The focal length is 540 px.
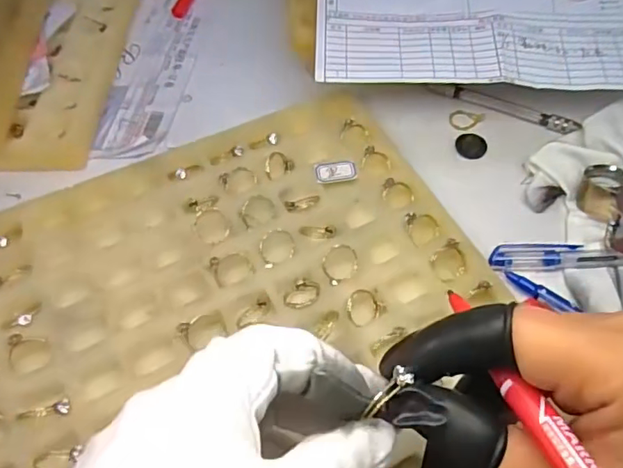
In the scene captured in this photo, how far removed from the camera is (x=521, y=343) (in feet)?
0.47

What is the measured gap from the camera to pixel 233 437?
142mm

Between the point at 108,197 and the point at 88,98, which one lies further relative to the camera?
the point at 88,98

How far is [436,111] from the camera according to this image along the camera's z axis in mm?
354

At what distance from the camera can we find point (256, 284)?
0.28 metres

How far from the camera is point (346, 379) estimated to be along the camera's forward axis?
0.16 m

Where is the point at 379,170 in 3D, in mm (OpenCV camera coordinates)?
(40, -37, 312)

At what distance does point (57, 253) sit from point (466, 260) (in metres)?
0.21

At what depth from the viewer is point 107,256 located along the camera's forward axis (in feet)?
0.97

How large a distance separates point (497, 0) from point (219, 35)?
0.656 ft

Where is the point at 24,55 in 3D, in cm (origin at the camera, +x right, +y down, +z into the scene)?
(-18.0, -11.2, 35.7)

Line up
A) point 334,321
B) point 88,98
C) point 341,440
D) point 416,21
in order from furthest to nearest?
point 88,98, point 416,21, point 334,321, point 341,440

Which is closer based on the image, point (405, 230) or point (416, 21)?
point (405, 230)

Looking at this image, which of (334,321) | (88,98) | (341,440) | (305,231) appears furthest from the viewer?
(88,98)

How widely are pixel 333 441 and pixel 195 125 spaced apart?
0.26m

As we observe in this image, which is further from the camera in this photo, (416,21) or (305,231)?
(416,21)

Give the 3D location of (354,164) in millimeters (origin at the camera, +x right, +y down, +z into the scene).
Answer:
(26, -41, 314)

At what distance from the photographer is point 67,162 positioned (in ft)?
1.14

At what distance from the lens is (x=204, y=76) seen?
386 millimetres

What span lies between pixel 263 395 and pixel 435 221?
167 mm

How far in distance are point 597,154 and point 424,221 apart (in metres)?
0.11

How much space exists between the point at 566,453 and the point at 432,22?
259mm

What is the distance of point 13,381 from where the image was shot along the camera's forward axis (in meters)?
0.25
